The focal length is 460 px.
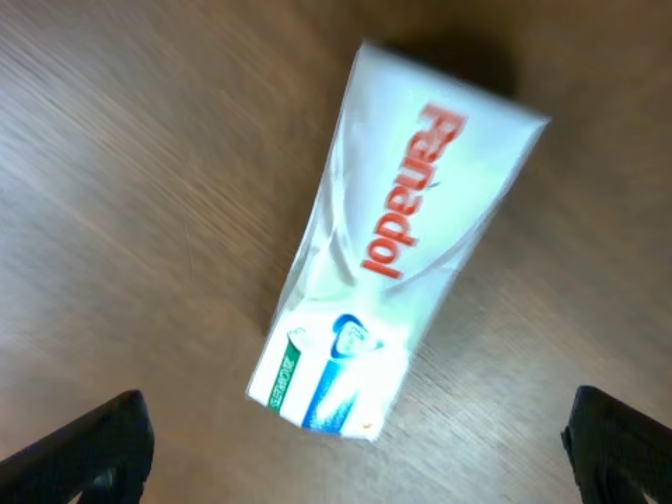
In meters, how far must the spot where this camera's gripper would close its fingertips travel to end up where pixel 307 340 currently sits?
0.050

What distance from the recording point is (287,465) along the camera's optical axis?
214 millimetres

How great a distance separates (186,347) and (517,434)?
144mm

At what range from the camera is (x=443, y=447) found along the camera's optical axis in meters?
0.196

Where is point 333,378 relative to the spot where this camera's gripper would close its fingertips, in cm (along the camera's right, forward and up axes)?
(-0.5, 5.2, -0.7)

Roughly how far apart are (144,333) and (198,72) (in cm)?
10.8

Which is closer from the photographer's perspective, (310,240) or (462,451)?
(310,240)

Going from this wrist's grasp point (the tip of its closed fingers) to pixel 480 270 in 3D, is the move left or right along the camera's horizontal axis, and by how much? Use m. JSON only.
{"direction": "right", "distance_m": 0.047}

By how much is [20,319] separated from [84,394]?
4.3 cm

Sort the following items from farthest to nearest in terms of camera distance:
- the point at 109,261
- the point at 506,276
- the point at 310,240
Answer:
the point at 109,261
the point at 506,276
the point at 310,240

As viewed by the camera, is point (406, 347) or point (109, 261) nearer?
point (406, 347)

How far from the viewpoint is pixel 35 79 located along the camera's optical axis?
155mm

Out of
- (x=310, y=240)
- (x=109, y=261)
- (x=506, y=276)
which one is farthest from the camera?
(x=109, y=261)

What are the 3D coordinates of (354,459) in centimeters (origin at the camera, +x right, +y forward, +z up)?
(0.9, 20.7, -9.5)

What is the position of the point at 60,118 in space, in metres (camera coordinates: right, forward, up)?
(-0.093, 0.159, 0.045)

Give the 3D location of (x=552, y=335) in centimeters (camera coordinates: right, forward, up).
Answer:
(8.1, 16.6, -3.1)

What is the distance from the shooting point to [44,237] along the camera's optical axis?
18.0cm

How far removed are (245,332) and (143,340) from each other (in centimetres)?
4.5

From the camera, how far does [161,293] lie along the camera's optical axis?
0.183 meters

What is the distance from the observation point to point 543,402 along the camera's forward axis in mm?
179

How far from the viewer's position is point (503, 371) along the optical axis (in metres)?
0.176

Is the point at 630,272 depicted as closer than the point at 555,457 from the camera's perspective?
Yes

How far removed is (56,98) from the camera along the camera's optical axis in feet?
0.513

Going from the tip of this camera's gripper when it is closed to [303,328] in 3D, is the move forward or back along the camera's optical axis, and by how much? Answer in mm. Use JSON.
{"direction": "forward", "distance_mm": 46}

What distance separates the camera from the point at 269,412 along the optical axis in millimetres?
202

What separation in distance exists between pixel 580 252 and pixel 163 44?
0.152 m

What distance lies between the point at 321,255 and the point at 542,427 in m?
0.128
